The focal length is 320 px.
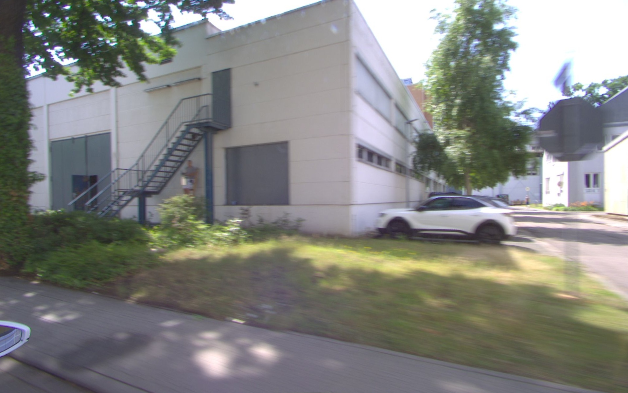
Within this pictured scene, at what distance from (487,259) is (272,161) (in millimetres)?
8124

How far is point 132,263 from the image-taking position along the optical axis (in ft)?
20.2

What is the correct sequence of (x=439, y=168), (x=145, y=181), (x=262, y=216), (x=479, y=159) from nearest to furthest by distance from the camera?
(x=262, y=216), (x=145, y=181), (x=479, y=159), (x=439, y=168)

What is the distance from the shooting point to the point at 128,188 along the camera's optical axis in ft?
52.5

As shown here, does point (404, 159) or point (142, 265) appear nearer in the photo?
point (142, 265)

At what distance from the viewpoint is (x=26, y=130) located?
6.43m

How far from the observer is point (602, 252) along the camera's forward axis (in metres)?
8.93

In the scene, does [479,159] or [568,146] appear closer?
[568,146]

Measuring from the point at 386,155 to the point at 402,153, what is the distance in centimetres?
379

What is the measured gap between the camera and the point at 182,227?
9.56 meters

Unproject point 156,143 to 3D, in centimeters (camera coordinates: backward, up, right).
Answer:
(-1507, 265, -741)

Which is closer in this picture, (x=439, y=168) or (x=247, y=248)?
(x=247, y=248)

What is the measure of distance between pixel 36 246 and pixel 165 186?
7.96m

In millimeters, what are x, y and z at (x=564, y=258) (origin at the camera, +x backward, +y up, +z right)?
(-8064, -1340, 6283)

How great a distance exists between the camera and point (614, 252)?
29.6 feet

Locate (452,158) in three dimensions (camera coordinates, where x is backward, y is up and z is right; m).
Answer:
(-14.95, 1.99, 6.45)

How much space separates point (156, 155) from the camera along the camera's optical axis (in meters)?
15.1

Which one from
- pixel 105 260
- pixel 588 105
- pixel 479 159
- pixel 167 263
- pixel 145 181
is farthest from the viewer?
pixel 479 159

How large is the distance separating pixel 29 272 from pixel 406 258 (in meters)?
7.62

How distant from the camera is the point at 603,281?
605cm

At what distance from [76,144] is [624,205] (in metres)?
34.1

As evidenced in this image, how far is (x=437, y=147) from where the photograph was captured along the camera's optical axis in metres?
18.2

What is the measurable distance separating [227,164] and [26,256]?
747cm
